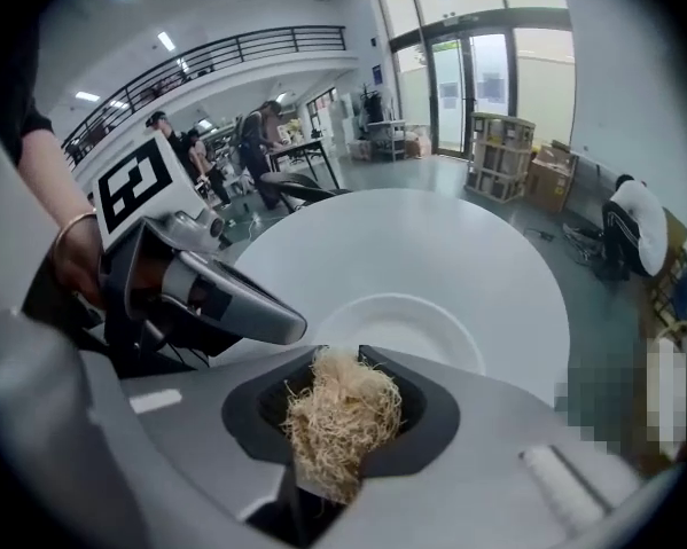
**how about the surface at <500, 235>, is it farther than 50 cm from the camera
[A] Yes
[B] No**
[B]

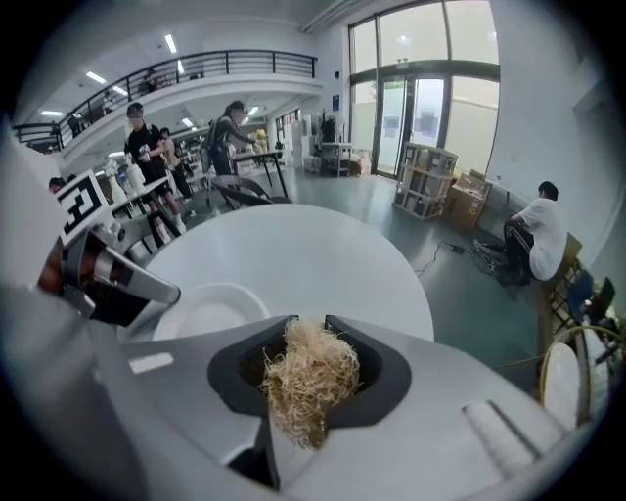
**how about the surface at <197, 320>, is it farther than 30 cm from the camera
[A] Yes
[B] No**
[B]

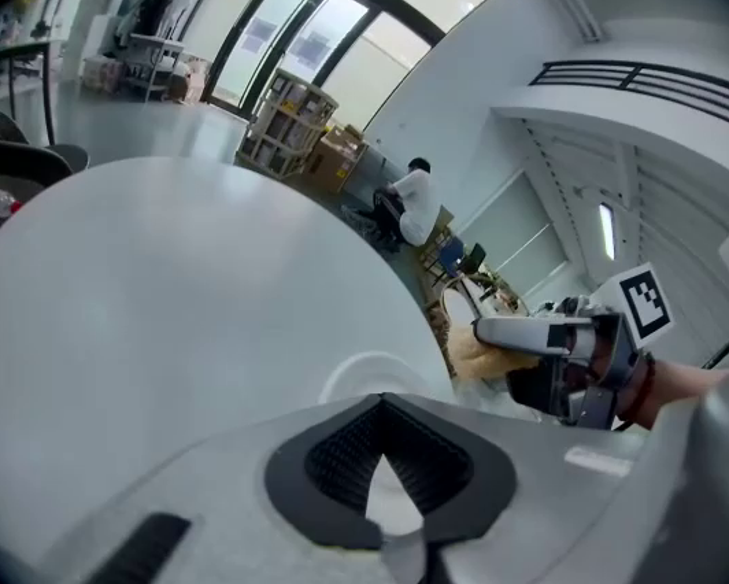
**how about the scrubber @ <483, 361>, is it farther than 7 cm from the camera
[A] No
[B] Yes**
[B]

